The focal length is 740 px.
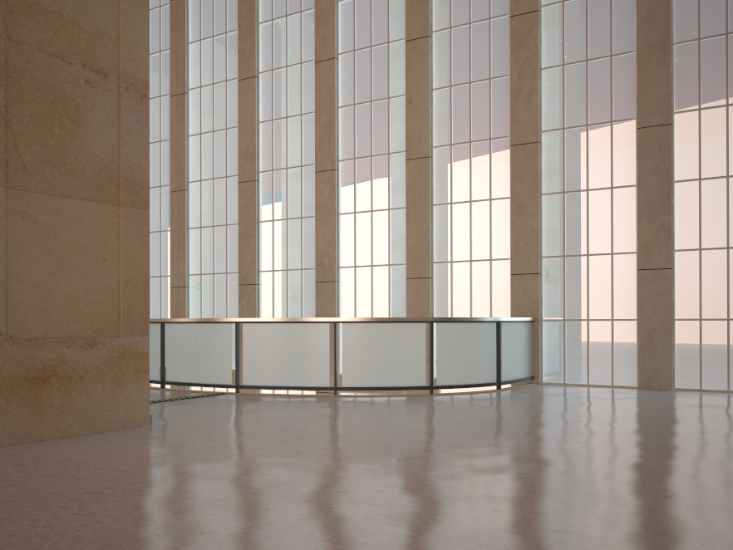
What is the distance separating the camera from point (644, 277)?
59.2 feet

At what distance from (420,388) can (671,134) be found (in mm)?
8689

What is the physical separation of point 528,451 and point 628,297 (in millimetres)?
10255

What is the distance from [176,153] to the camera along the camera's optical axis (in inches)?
1068

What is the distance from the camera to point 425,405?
14.6 m

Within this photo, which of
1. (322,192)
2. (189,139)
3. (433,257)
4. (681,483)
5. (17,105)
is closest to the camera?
(681,483)

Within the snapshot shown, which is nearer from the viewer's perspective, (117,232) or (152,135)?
(117,232)

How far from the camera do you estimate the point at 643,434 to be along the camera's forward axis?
10729 millimetres

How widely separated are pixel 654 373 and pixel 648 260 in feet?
9.10

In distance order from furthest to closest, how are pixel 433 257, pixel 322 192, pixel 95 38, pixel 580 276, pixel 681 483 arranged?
1. pixel 322 192
2. pixel 433 257
3. pixel 580 276
4. pixel 95 38
5. pixel 681 483

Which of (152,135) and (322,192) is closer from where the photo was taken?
(322,192)

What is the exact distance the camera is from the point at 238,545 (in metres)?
5.42

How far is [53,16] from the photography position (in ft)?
35.9

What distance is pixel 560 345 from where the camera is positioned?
19.2 m

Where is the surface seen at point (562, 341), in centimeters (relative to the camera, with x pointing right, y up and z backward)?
(515, -176, -1921)

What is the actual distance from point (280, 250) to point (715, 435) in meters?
16.4

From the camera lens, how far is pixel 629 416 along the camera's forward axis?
1271 cm

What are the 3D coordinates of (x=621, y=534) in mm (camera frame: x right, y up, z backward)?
(1999, -2036, -5639)

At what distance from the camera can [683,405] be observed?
14295mm

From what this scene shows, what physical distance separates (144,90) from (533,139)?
1109cm

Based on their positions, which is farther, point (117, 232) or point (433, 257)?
point (433, 257)

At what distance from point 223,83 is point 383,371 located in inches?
561

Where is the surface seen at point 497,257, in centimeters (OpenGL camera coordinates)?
(362, 49, -2033)
